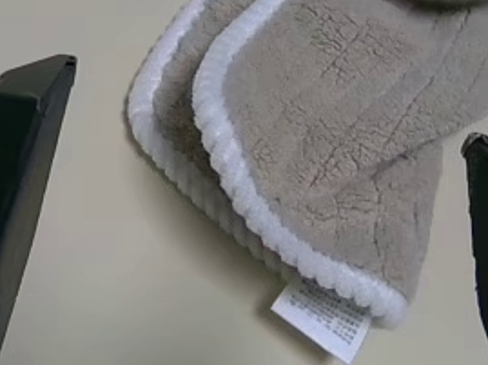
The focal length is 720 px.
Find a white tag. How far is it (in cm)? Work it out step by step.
Location: (331, 320)
Edge pixels: (285, 290), (361, 341)
Size in the image = sqrt((361 - 285)**2 + (341 - 290)**2) = 92 px
Physical size ~ 2.8 cm
Distance from the camera = focal length * physical size / size in the image = 720 * 2.8 / 92 = 21.9 cm
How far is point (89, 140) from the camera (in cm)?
24.9
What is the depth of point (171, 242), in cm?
23.2
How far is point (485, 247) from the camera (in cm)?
11.6
